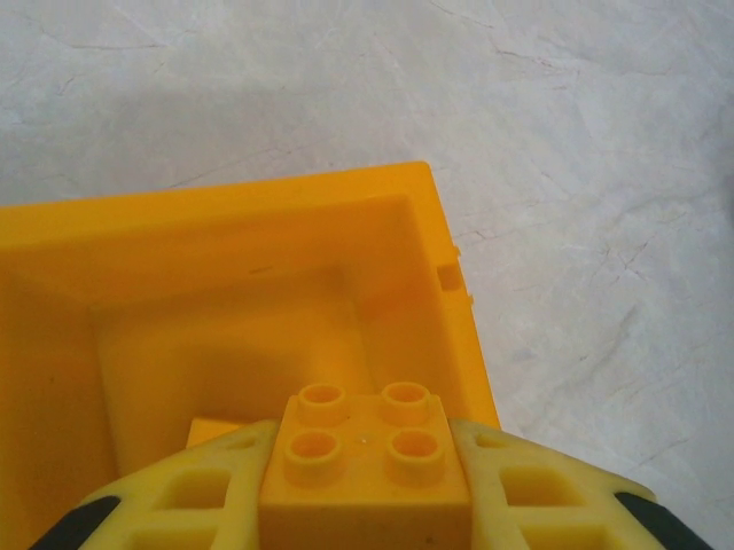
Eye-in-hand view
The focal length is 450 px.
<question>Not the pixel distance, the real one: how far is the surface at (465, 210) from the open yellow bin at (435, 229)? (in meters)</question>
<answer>approximately 0.100 m</answer>
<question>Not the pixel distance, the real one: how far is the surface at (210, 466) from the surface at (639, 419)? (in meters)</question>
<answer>approximately 0.226 m</answer>
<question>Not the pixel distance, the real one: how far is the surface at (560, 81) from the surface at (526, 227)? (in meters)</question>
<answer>approximately 0.095 m</answer>
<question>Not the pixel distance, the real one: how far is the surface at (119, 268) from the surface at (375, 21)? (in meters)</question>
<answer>approximately 0.180 m</answer>
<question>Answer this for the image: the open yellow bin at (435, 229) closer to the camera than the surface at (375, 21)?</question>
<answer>yes</answer>
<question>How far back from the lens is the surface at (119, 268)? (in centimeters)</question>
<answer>approximately 12.7 cm</answer>
